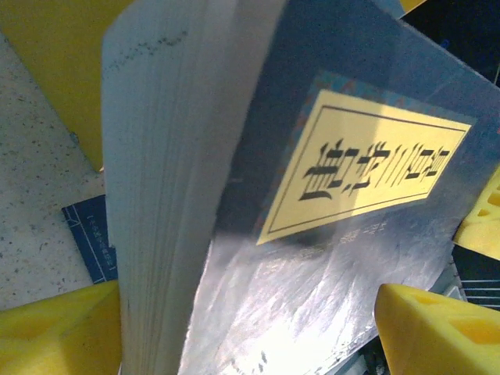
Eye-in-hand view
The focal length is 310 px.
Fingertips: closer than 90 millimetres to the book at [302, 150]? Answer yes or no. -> Yes
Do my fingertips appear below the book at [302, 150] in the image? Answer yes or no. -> Yes
